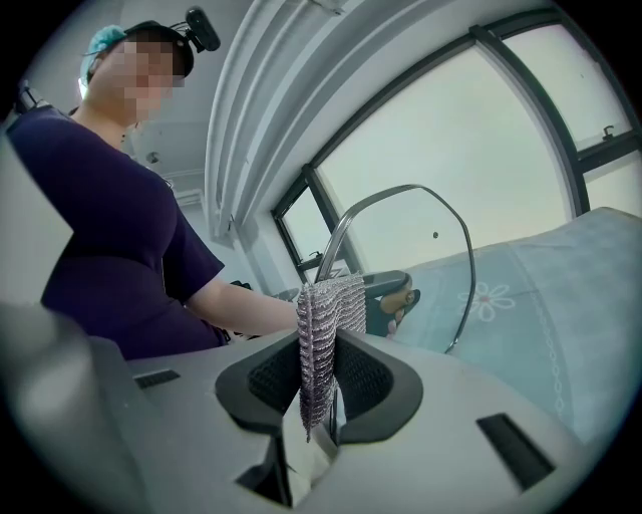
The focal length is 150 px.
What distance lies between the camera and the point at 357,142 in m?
1.014

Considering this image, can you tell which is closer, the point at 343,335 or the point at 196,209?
the point at 343,335

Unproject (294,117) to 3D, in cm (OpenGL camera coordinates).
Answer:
(-19.4, 103.9, -90.7)

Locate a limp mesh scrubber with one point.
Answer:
(326, 341)

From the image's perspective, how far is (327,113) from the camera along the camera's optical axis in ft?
2.601

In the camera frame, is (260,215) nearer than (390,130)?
No

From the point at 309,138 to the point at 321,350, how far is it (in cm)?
131.0

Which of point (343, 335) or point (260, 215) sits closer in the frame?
point (343, 335)

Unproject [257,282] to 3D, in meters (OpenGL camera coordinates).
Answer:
(-1.067, -0.473, -2.446)

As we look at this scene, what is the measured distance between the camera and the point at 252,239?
2.301 meters

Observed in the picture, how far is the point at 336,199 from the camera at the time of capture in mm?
1366

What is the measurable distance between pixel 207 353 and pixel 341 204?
142.1 centimetres

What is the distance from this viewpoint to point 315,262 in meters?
1.851

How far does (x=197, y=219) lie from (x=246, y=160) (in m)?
1.960

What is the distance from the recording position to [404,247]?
3.472 ft

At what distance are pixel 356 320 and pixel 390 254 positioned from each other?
1.180 meters

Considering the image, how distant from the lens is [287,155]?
109.8 cm

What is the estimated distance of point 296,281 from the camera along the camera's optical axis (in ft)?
6.811
